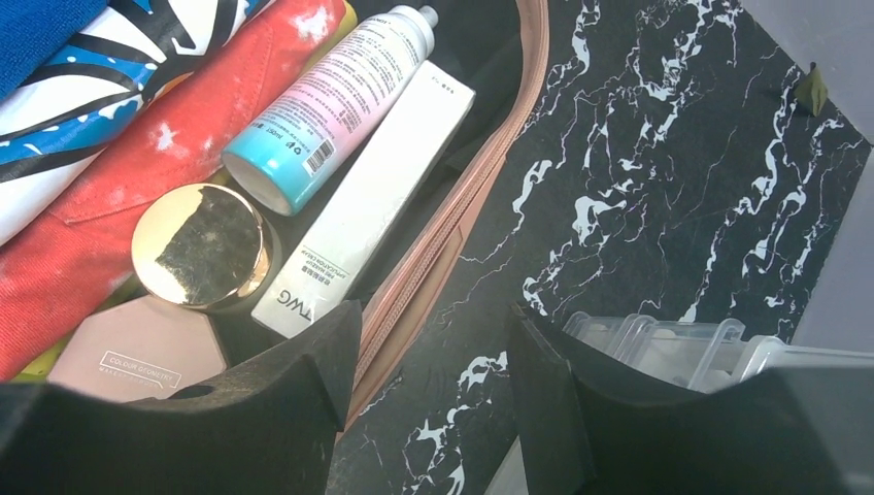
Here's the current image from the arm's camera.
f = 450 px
If the image were rotated 180 degrees, which side would the blue towel at pixel (40,23) be on, right or left? Format: JSON Answer: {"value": "right"}
If I add a logo on one half, which half keeps it off the part of the blue towel at pixel (40,23), right or left? Format: JSON Answer: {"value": "right"}
